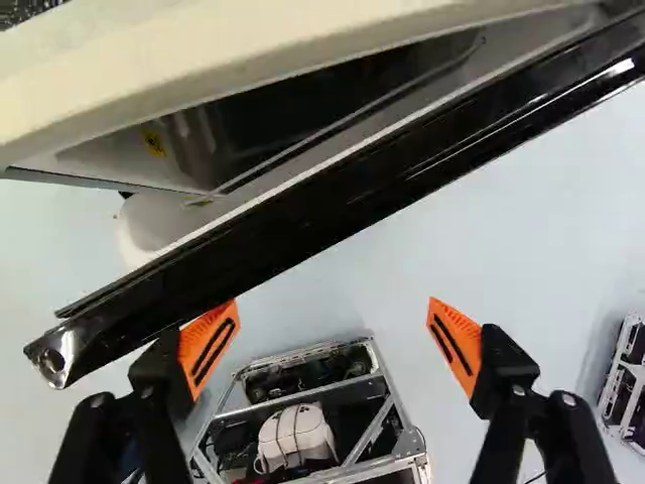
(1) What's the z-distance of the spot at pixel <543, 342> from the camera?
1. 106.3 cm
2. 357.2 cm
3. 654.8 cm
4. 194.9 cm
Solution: 1.
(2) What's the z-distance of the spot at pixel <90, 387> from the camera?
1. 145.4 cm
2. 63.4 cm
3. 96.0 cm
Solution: 3.
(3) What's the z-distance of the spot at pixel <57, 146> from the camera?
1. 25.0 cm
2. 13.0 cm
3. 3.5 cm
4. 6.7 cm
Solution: 2.
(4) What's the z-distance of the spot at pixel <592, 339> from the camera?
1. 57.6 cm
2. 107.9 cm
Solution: 2.
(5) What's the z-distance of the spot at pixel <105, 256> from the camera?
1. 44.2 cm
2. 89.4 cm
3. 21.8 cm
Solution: 2.
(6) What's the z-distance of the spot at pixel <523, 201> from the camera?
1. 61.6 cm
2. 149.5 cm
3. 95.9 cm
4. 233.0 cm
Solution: 3.
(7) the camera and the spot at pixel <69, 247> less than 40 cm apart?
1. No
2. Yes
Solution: 1.
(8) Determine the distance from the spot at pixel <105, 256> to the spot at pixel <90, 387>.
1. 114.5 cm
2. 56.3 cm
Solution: 2.
